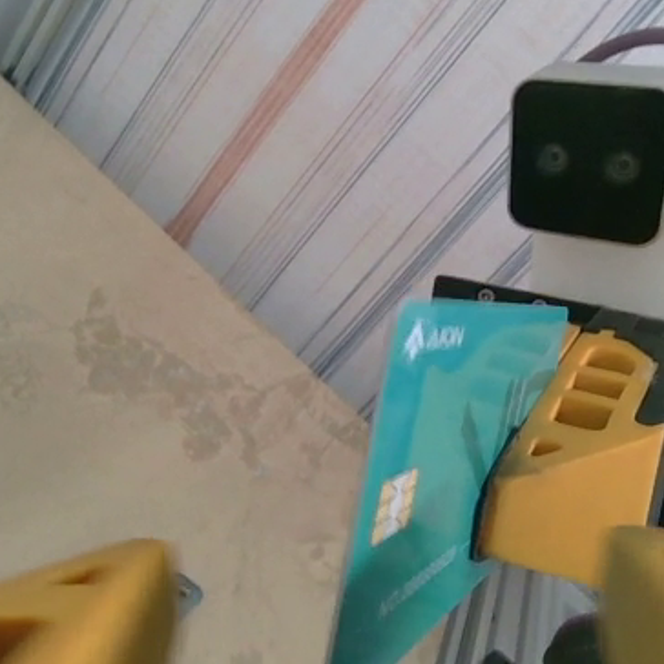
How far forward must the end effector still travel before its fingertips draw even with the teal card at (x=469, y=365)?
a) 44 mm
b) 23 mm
b)
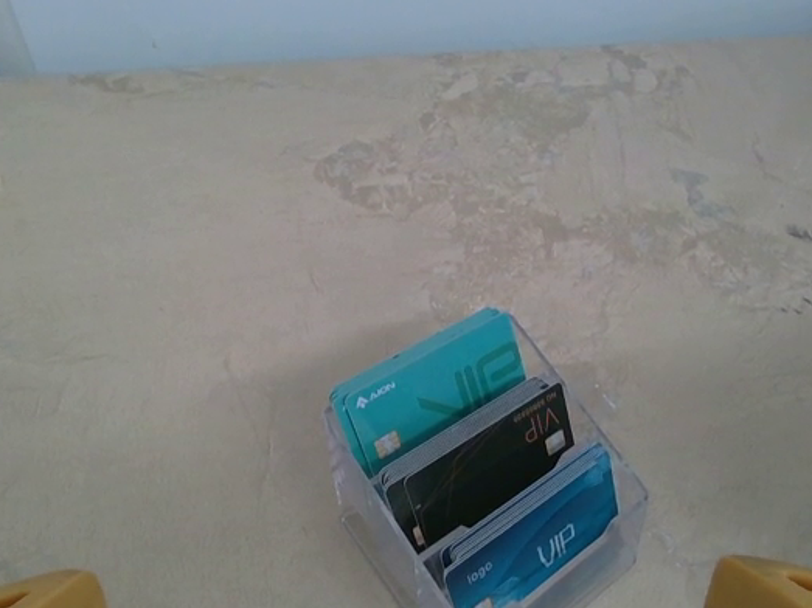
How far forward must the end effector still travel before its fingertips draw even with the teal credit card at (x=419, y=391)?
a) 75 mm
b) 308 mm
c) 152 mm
c)
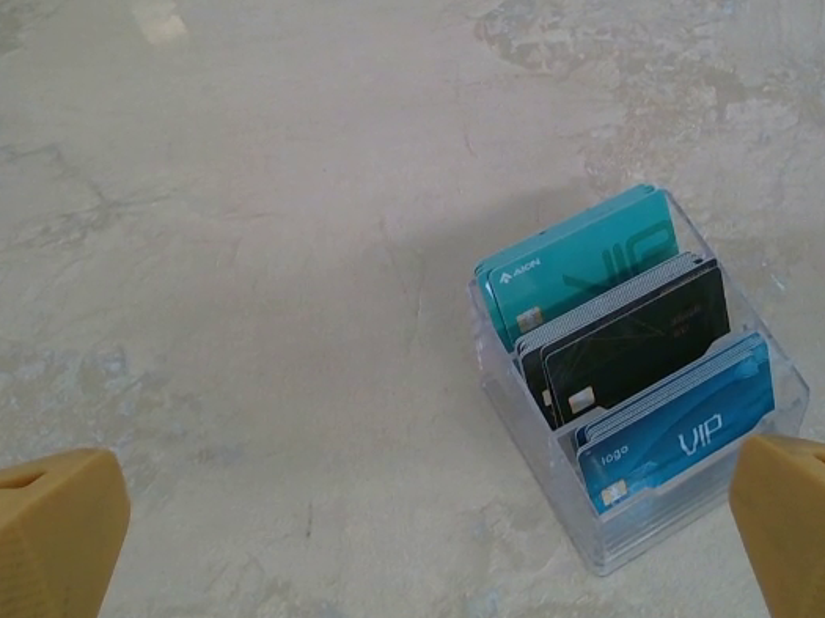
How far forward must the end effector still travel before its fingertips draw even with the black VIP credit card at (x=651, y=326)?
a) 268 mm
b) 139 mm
b)
